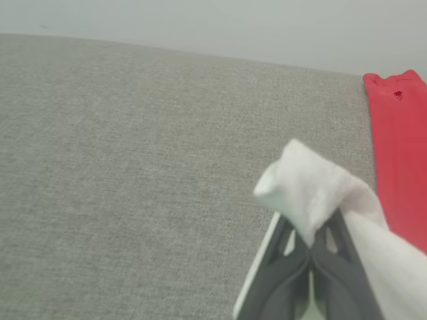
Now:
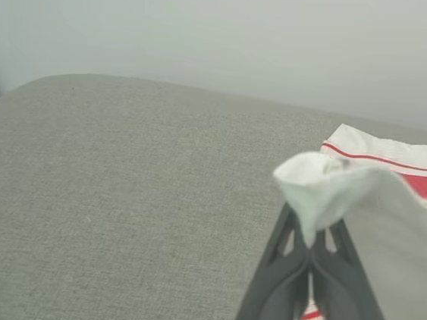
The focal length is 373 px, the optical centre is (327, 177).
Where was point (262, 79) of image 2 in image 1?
[224, 37]
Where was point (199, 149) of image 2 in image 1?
[96, 114]
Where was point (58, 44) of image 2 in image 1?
out of view
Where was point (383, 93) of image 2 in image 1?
[379, 49]
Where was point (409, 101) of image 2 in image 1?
[412, 58]
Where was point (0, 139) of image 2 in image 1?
out of view
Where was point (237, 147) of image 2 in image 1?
[161, 109]
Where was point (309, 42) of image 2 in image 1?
out of view
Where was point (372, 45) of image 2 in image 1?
out of view
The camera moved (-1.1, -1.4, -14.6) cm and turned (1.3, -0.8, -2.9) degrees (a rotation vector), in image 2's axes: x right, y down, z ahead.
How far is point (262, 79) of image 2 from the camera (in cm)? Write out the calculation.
Match in image 1: (224, 37)
Lens distortion: small
With the camera's turn undone = (224, 37) rotated by (-1.3, 0.8, 2.9) degrees = (237, 42)
Shift in y = 42 - 79 = -37 px
Pixels from centre = 42 - 177 = -135 px
Depth = (focal length * move down - pixels from centre * move ahead) / shift = (373 * (-1.4) - (-135) * (-14.6)) / (-37) = (-522.2 - 1971) / (-37) = -2493.2 / (-37) = 67.4 cm
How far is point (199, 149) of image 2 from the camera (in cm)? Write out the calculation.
Match in image 1: (96, 114)
Lens distortion: small
With the camera's turn undone = (96, 114) rotated by (-1.3, 0.8, 2.9) degrees = (107, 112)
Shift in x = 107 - 199 = -92 px
Pixels from centre = 107 - 327 = -220 px
Depth = (focal length * move right - pixels from centre * move ahead) / shift = (373 * (-1.1) - (-220) * (-14.6)) / (-92) = (-410.3 - 3212) / (-92) = -3622.3 / (-92) = 39.4 cm
